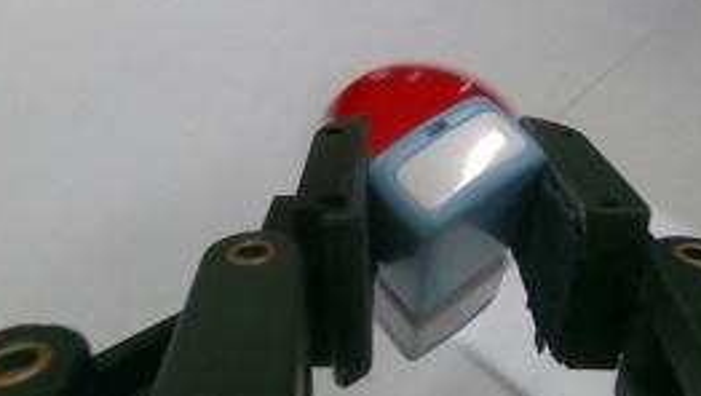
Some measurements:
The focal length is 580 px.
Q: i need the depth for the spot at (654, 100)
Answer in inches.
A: 10.6 in
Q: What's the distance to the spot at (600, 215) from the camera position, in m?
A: 0.077 m
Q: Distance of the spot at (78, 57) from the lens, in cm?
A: 25.7 cm
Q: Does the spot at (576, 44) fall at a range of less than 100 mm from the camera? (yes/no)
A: no
